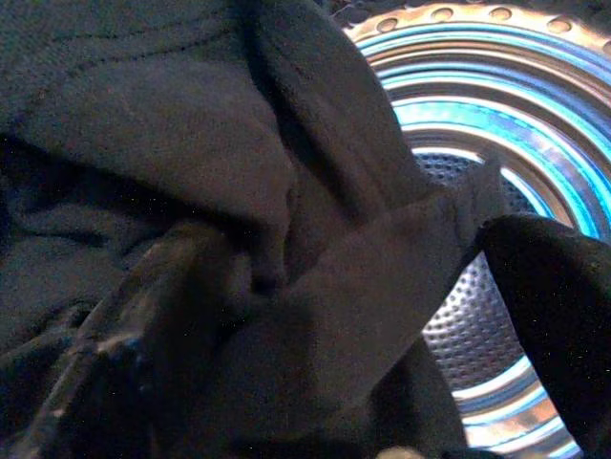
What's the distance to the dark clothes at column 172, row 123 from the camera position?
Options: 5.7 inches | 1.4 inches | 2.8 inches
2.8 inches
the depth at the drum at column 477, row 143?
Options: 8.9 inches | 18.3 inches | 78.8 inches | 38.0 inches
18.3 inches
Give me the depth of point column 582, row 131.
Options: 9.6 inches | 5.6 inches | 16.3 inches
16.3 inches
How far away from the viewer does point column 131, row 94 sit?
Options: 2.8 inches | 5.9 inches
2.8 inches
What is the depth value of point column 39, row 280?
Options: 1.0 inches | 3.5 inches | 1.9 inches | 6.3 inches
3.5 inches
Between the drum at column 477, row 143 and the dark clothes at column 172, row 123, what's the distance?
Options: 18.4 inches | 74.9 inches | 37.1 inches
18.4 inches
